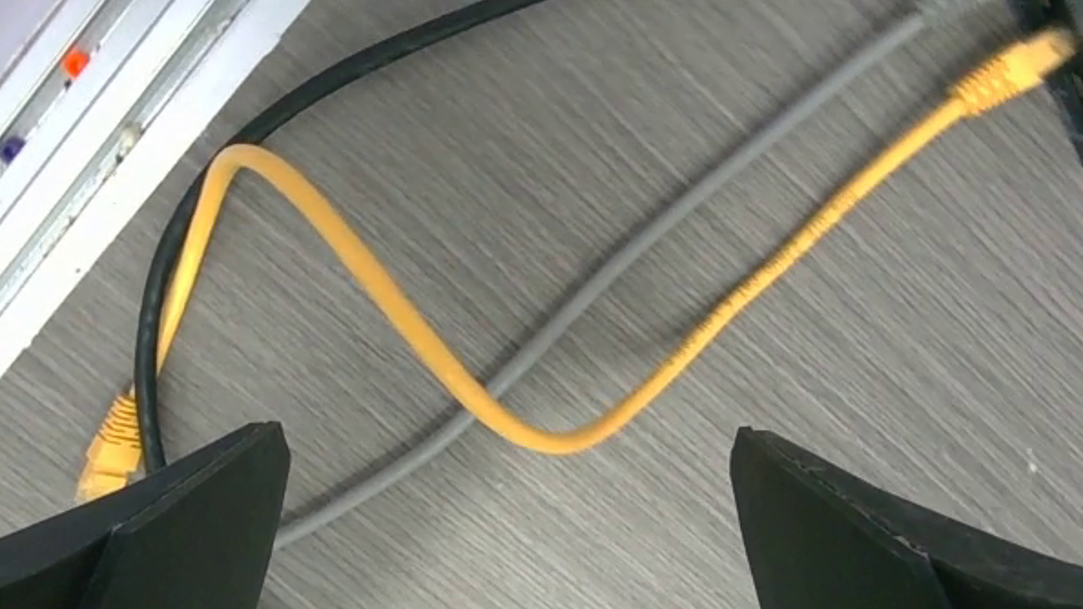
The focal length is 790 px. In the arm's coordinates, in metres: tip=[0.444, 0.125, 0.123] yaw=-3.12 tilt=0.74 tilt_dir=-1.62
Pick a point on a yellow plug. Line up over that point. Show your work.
Yellow plug: at (1018, 68)
Spot straight below the gripper: (496, 406)
Offset right in the image ≈ 0.158 m
Offset up in the image ≈ 0.090 m
Image right, in the arm's axes = (cos(yaw), sin(yaw)) = (cos(-3.12), sin(-3.12)) = (-1.000, -0.022)
Image up, in the arm's axes = (-sin(yaw), cos(yaw)) = (0.022, -1.000)
Move = offset right × image right + offset up × image up = 0.158 × (-1.000, -0.022) + 0.090 × (0.022, -1.000) = (-0.156, -0.093) m
New position = tip + move = (0.444, 0.125) + (-0.156, -0.093) = (0.288, 0.032) m
Distance to move = √((-0.156)² + (-0.093)²) = 0.182 m
Lined up before moving (within 0.02 m)? 0.182 ≥ 0.02, so no
